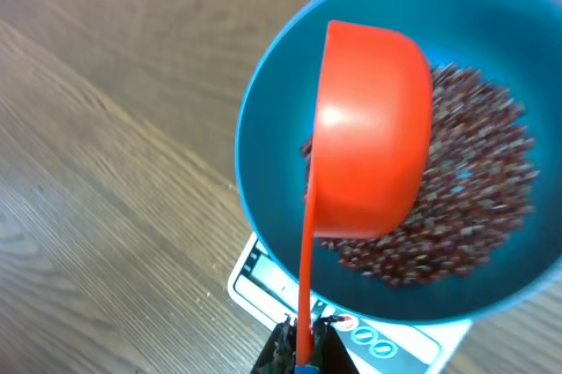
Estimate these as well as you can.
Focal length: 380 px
[request] you need to point at the blue bowl at pixel (532, 40) - up or down in your camera picture?
[reply] I'd say up.
[request] How far ahead along the tool axis is the white scale at pixel (401, 353) from the TCP (inches)?
[reply] I'd say 4.1 inches.
[request] Which ways, and how much each, should the gripper shift so its fingertips land on the orange scoop at pixel (372, 105) (inches)?
[reply] Looks like 0.5 inches to the right, 2.2 inches up and 0.5 inches forward.
